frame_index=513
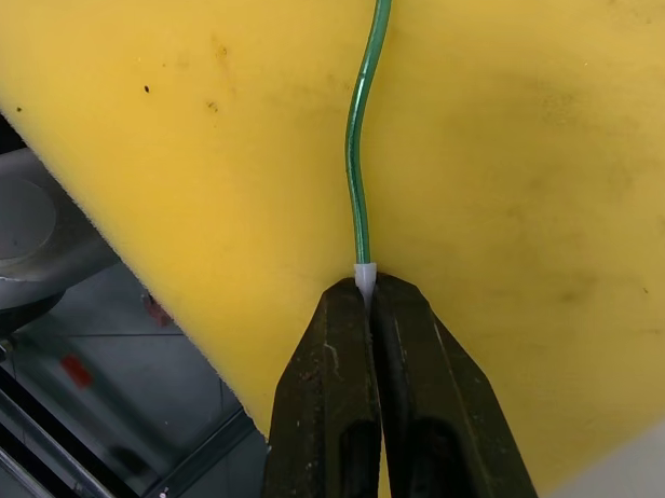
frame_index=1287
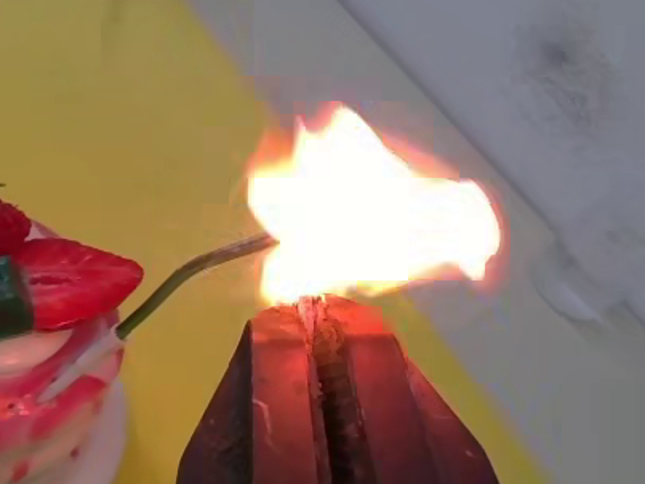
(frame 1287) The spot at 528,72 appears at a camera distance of 60 centimetres.
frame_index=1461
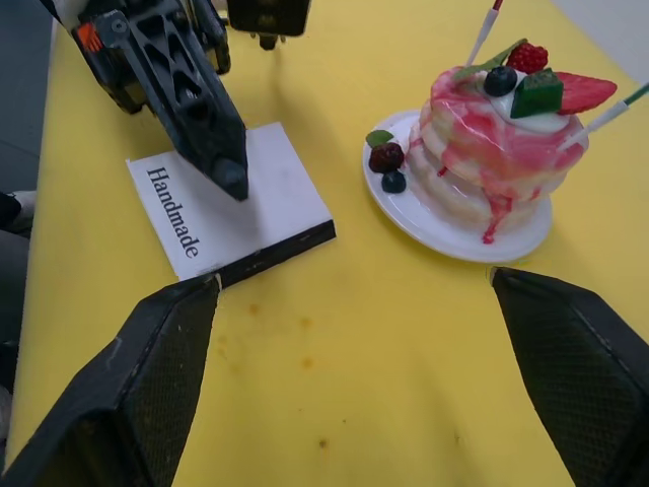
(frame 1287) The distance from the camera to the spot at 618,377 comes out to 49 centimetres.
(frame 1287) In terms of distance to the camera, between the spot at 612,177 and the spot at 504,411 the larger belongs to the spot at 612,177.
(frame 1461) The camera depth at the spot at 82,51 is 17 centimetres.
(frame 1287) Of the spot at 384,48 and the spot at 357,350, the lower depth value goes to the spot at 357,350.
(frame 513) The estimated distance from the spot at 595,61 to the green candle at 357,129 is 5 centimetres.
